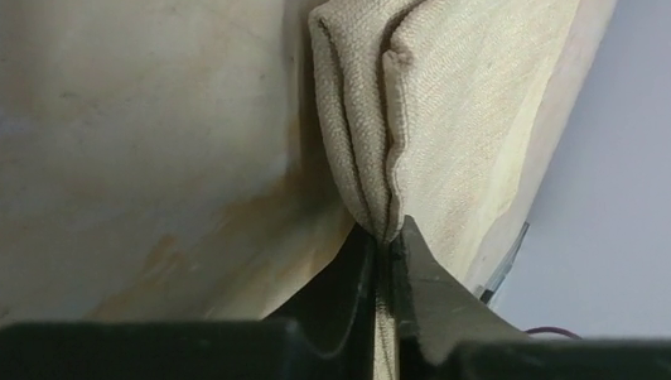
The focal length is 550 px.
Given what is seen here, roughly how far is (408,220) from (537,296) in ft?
2.61

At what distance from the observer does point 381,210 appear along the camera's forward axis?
0.415ft

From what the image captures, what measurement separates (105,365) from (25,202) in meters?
0.04

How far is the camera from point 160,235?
0.09m

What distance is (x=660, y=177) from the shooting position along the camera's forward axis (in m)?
0.71

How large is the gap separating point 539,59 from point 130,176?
20.9 cm

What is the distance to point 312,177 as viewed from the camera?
12.9 centimetres

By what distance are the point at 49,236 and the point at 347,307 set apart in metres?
0.04

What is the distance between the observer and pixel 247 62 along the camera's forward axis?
0.298ft

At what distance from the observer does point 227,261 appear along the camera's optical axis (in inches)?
4.49

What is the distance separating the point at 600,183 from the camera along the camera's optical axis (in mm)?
756

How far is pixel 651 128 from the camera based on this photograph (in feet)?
2.29

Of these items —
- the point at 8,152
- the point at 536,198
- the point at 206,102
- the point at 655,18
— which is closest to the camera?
the point at 8,152

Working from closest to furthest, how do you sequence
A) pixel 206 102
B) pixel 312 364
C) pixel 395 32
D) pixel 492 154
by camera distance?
pixel 312 364, pixel 206 102, pixel 395 32, pixel 492 154

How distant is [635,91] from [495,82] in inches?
24.32

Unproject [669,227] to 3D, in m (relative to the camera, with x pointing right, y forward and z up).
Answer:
(0.466, 0.721, -0.054)

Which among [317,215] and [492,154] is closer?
[317,215]

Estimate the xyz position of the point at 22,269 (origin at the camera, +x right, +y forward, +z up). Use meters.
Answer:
(-0.039, 0.072, -0.010)

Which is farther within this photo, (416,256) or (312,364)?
(416,256)

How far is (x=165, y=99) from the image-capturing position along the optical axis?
79 millimetres

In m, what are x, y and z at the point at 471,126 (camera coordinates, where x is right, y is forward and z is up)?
(0.050, 0.195, 0.023)

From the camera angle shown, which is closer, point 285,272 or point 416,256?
point 416,256

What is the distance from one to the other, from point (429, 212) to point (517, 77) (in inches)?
2.97
